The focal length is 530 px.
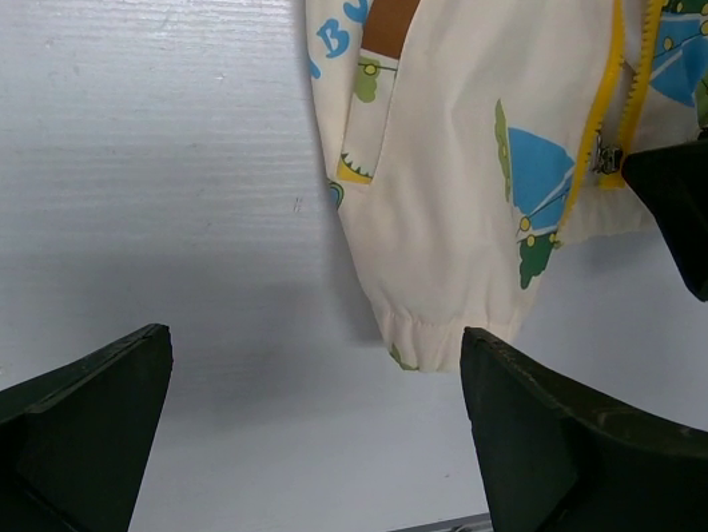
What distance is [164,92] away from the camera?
0.196m

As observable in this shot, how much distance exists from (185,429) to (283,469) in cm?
6.0

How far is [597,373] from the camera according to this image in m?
0.321

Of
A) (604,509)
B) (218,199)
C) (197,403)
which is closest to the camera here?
(604,509)

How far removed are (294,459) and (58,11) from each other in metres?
0.225

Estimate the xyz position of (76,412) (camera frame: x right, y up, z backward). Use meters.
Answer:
(-0.051, -0.027, -0.094)

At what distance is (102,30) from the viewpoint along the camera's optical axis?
18.3cm

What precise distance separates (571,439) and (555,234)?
0.174 meters

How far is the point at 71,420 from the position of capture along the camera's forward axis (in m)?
0.092

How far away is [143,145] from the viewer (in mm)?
200

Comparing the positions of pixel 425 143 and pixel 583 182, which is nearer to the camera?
pixel 425 143

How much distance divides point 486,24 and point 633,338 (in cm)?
22.3

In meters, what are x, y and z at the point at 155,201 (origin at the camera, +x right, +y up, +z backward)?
(-0.080, 0.026, -0.209)

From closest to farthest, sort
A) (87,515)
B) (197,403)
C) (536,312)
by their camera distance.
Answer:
(87,515), (197,403), (536,312)

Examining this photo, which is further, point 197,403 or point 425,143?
point 197,403

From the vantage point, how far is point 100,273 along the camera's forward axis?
0.212m

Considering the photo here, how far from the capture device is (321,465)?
28.1cm

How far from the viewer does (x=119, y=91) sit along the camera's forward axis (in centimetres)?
19.1

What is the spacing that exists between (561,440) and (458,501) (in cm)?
27.1

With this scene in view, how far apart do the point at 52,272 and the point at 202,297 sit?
60 mm

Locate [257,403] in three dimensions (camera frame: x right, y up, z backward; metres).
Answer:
(-0.048, -0.068, -0.255)

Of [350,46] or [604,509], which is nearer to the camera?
[604,509]

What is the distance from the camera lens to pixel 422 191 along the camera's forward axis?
7.84 inches
